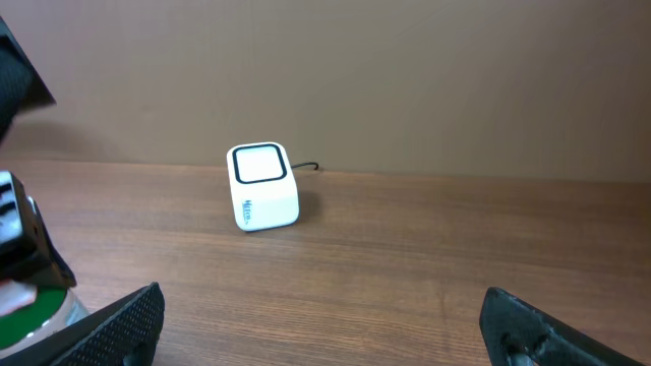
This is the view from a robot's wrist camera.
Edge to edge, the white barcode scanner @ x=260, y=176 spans 8.6 cm.
